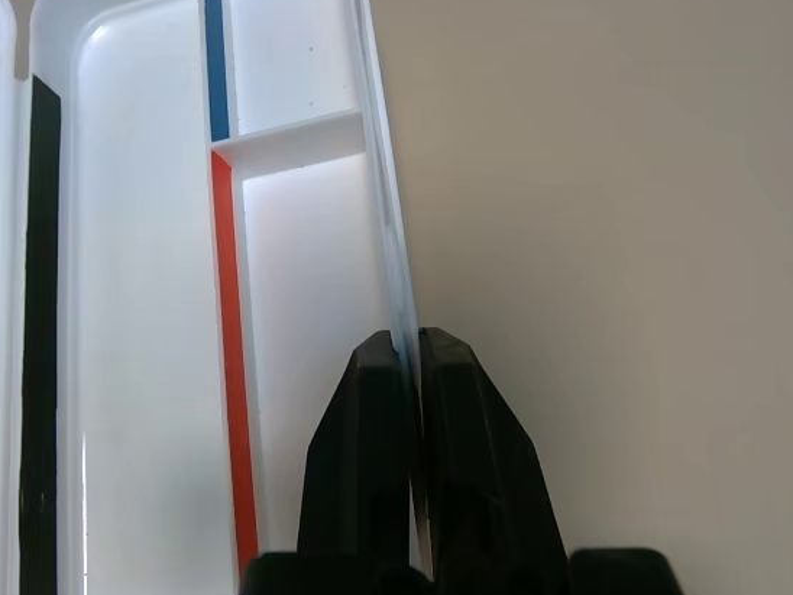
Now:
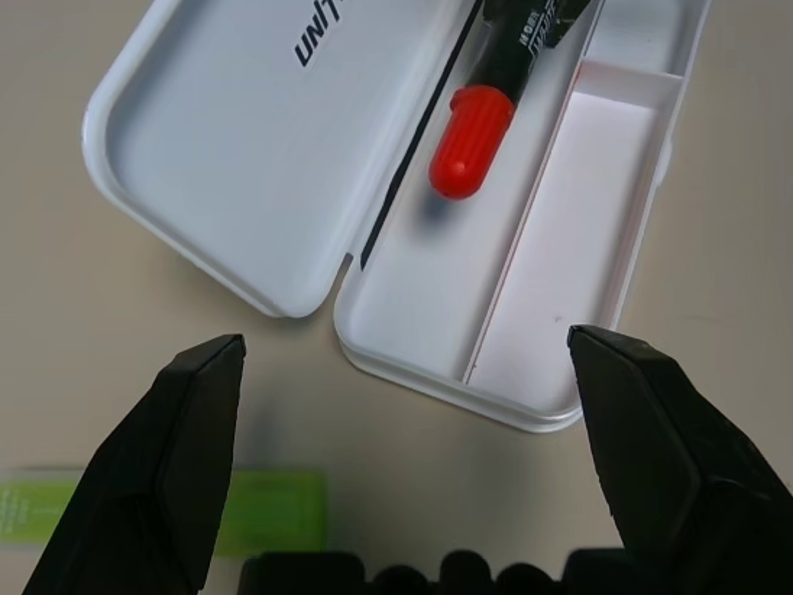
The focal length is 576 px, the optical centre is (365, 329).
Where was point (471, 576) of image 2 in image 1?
on the gripper
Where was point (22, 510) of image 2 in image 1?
out of view
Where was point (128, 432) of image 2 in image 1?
on the gripper
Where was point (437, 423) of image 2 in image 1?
out of view
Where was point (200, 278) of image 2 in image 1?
out of view
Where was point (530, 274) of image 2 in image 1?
hidden
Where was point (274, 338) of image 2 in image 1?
out of view
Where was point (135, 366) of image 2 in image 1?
out of view
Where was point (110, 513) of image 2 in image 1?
on the gripper
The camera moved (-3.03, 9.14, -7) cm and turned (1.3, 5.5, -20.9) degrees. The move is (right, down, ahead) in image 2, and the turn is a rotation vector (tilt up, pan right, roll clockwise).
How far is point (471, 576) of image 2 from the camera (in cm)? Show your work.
Same point in image 1: it moves with the camera, so can't triangulate
Estimated depth ≈ 6.5 cm
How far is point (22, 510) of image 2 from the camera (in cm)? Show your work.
Same point in image 1: out of view, so can't triangulate
Estimated depth ≈ 17.6 cm
